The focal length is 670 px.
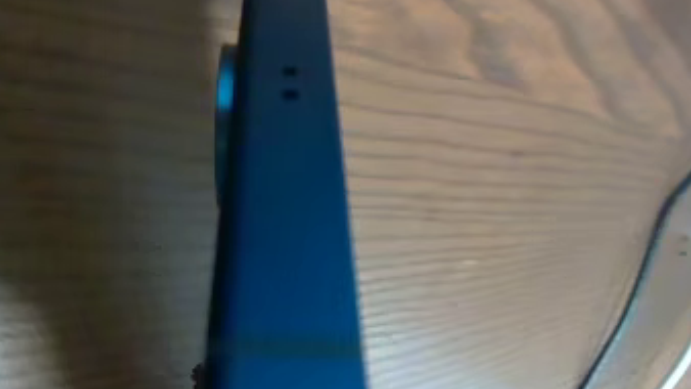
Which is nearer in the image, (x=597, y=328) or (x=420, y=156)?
(x=420, y=156)

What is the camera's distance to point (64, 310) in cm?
10.1

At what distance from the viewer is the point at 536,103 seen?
0.635 feet

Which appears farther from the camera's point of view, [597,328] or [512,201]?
[597,328]

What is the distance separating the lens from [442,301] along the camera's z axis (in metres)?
0.206

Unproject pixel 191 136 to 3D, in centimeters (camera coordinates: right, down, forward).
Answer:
(-2.5, -0.9, 10.6)

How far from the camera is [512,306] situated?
0.253 metres

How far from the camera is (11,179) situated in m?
0.085

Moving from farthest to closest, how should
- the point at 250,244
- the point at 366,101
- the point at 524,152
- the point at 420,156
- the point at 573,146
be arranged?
the point at 573,146
the point at 524,152
the point at 420,156
the point at 366,101
the point at 250,244

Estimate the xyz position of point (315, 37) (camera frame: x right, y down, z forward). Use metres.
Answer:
(-0.004, -0.020, 0.085)

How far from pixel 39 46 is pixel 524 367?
0.264m

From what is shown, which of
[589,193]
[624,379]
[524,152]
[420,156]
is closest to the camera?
[420,156]

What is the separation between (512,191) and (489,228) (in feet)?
0.043

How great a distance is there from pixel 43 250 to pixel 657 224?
328 millimetres

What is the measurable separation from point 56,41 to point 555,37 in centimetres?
14.0

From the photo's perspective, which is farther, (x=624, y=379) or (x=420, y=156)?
(x=624, y=379)

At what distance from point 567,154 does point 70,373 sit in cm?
17.3

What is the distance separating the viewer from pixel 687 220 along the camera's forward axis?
40.1 centimetres

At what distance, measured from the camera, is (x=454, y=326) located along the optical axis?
0.222 meters

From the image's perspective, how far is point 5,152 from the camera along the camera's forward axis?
0.083m

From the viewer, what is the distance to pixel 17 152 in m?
0.084

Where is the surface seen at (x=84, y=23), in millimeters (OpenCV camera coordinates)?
(-34, -23, 84)

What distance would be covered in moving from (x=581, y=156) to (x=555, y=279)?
59mm
